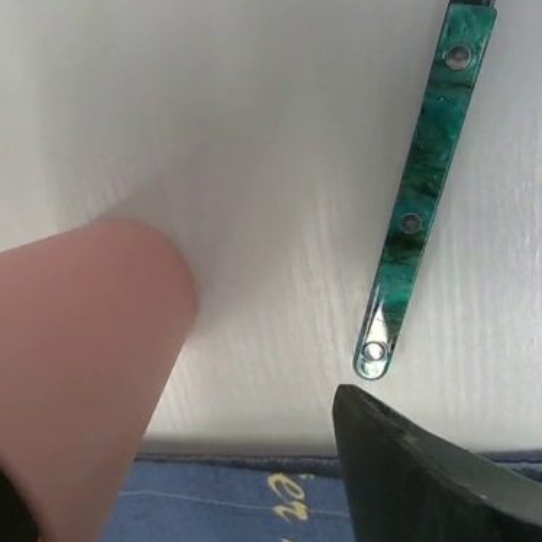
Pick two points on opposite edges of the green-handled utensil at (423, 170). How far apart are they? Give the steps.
Physical size ≈ 1.2 cm
Opposite edges: (405, 165), (447, 177)
Size in pixels = √((447 - 405)² + (177 - 165)²) = 44 px
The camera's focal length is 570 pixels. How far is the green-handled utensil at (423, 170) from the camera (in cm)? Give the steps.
Depth = focal length × physical size / size in pixels = 570 × 1.2 / 44 = 15.5 cm
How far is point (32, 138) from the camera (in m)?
0.21
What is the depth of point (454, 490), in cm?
8.2
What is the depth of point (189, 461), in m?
0.24
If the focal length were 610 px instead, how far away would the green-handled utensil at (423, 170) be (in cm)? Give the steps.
Depth = focal length × physical size / size in pixels = 610 × 1.2 / 44 = 16.6 cm
